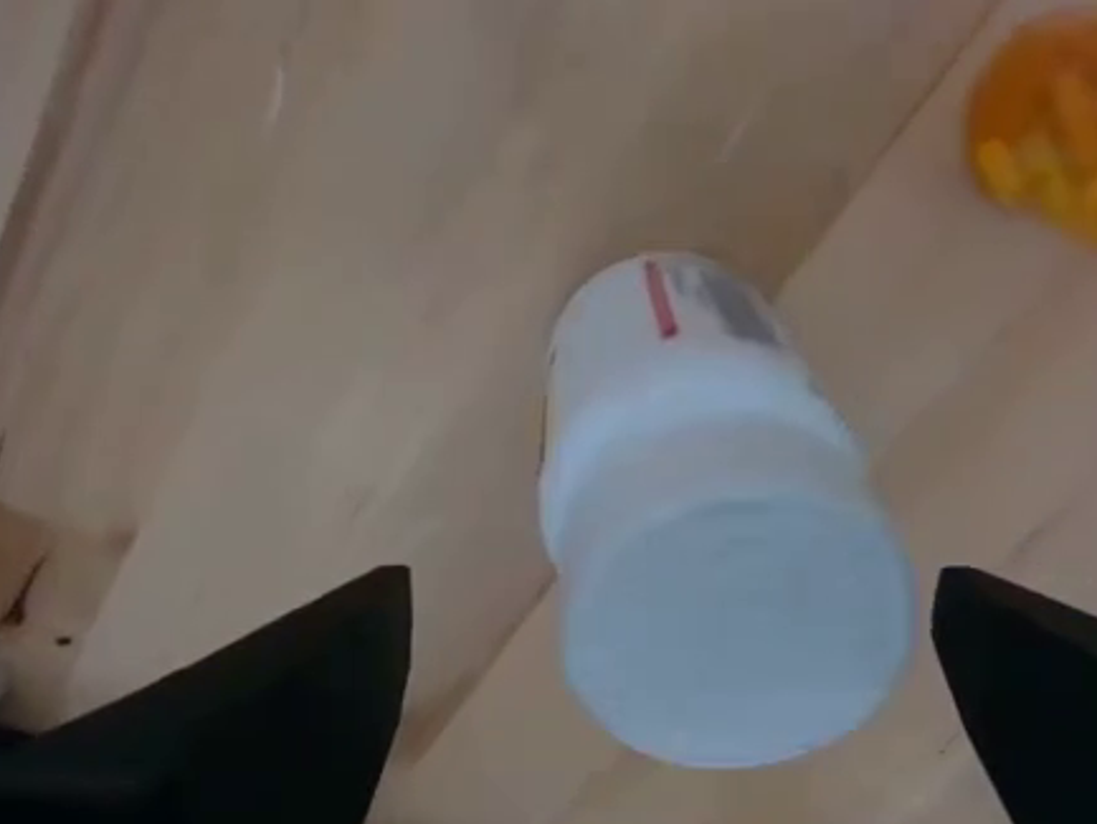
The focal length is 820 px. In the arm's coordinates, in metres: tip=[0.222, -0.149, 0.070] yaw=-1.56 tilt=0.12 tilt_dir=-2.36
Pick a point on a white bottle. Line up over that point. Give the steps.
White bottle: pixel (720, 528)
Spot straight below the gripper: (686, 609)
Gap right in the picture ≈ 0.003 m
Gap up in the picture ≈ 0.016 m
Picture right, in the arm's axes = (cos(yaw), sin(yaw)) = (cos(-1.56), sin(-1.56)) = (0.011, -1.000)
Picture up, in the arm's axes = (-sin(yaw), cos(yaw)) = (1.000, 0.011)
Move = gap right · picture right + gap up · picture up = 0.003 · (0.011, -1.000) + 0.016 · (1.000, 0.011) = (0.016, -0.003) m
Goal = tip + move = (0.222, -0.149) + (0.016, -0.003) = (0.238, -0.152) m
Length of the move = √(0.016² + (-0.003)²) = 0.016 m
Lined up to begin with (within 0.02 m)? 0.016 < 0.02, so yes
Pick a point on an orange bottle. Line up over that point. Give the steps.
Orange bottle: pixel (1075, 125)
Spot straight below the gripper: (686, 609)
Gap right in the picture ≈ 0.065 m
Gap up in the picture ≈ 0.058 m
Picture right, in the arm's axes = (cos(yaw), sin(yaw)) = (cos(-1.56), sin(-1.56)) = (0.011, -1.000)
Picture up, in the arm's axes = (-sin(yaw), cos(yaw)) = (1.000, 0.011)
Move = gap right · picture right + gap up · picture up = 0.065 · (0.011, -1.000) + 0.058 · (1.000, 0.011) = (0.059, -0.064) m
Goal = tip + move = (0.222, -0.149) + (0.059, -0.064) = (0.281, -0.213) m
Length of the move = √(0.059² + (-0.064)²) = 0.087 m
Lined up to begin with (within 0.02 m)? 0.087 ≥ 0.02, so no
